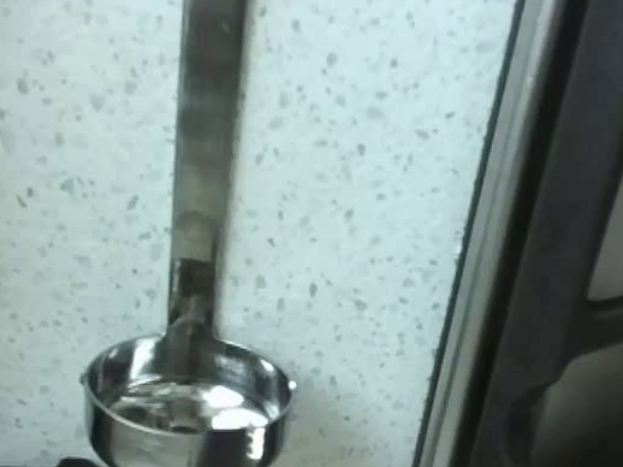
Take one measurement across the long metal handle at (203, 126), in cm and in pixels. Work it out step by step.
Real size ≈ 1.6 cm
Endpoints: (177, 124), (236, 130)
Size in the image = √((236 − 177)² + (130 − 124)²) = 59 px
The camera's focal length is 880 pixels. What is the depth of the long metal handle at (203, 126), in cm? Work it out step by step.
Distance = focal length × real size ÷ size in the image = 880 × 1.6 ÷ 59 = 23.9 cm
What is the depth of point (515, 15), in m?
0.23
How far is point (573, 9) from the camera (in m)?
0.22
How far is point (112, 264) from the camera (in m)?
0.25
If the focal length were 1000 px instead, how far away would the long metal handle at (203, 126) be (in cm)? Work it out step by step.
Distance = focal length × real size ÷ size in the image = 1000 × 1.6 ÷ 59 = 27.1 cm
